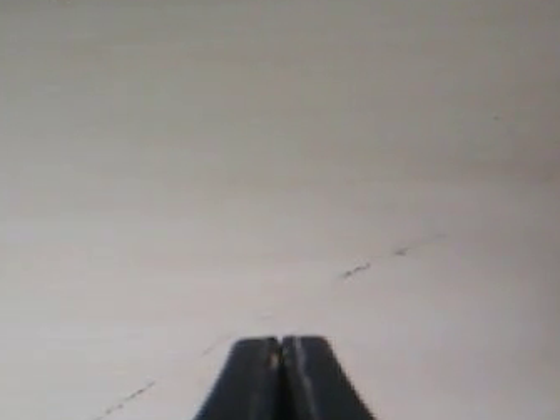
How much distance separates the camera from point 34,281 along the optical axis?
0.382 m

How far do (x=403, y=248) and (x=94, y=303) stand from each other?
14.3 cm

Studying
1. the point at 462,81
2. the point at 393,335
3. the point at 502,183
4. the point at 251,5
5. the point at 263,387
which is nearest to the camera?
the point at 263,387

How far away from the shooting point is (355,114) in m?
0.479

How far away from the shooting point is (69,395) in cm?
32.9

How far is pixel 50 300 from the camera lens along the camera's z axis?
37.2 cm

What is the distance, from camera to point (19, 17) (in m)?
0.618

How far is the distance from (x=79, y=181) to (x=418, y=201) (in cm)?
18.1

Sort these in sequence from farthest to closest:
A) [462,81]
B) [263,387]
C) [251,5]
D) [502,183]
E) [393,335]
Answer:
1. [251,5]
2. [462,81]
3. [502,183]
4. [393,335]
5. [263,387]

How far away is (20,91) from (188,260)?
21.1 centimetres

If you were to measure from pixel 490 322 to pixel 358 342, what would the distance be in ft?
0.182

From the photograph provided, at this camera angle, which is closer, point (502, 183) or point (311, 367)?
point (311, 367)

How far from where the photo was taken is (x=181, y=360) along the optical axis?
0.339 metres

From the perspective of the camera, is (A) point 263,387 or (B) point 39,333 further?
(B) point 39,333

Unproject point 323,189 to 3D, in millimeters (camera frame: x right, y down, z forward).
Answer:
(22, -10, 424)

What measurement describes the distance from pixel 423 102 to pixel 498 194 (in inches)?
3.75

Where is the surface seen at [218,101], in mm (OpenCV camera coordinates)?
(-38, -67, 501)

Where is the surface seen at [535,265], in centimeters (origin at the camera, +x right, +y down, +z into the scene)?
(11.3, 2.4, 36.8)

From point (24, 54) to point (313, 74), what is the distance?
20.6 cm

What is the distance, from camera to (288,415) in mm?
95

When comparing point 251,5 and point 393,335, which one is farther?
point 251,5

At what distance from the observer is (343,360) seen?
333 millimetres

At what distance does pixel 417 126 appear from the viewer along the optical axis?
465 mm
